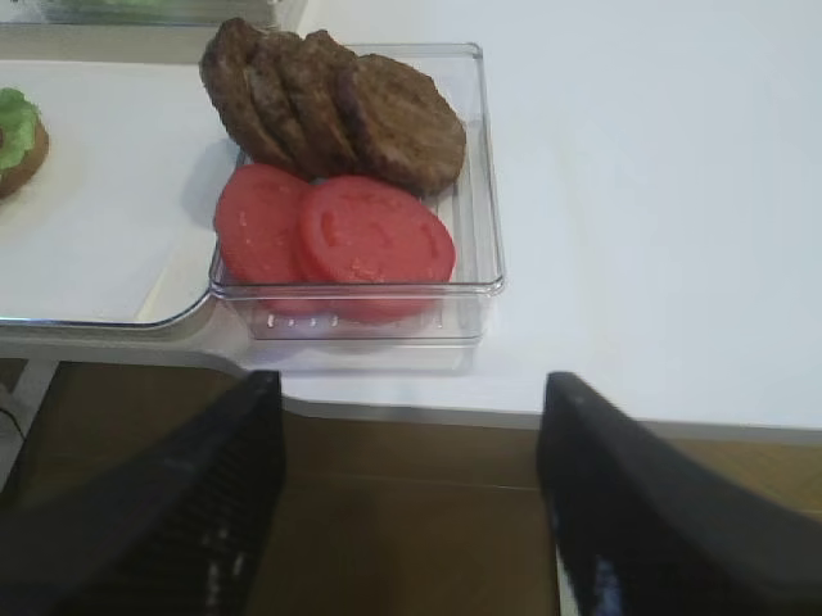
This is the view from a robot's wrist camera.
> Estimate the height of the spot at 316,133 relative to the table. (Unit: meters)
0.056
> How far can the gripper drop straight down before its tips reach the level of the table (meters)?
0.156
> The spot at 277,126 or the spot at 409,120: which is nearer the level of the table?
spot at 409,120
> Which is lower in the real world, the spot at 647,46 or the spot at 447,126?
spot at 647,46
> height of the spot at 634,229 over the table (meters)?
0.000
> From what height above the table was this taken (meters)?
0.269
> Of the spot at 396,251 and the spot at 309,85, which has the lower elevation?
spot at 396,251
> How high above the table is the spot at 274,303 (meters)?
0.035
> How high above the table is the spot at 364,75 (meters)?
0.063
